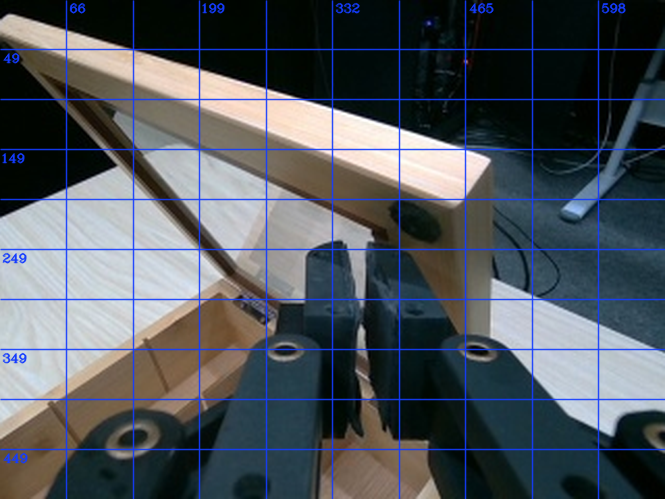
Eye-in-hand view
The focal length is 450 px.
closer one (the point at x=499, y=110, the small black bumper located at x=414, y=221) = small black bumper located at x=414, y=221
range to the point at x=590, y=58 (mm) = 1907
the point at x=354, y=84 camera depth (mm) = 1725
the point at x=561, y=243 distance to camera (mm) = 1489
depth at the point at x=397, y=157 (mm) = 85
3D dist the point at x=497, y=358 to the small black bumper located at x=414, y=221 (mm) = 32
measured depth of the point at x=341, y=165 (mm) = 88
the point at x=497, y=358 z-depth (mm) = 67
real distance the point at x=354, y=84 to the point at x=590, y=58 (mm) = 1022
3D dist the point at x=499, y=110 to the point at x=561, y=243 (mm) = 876
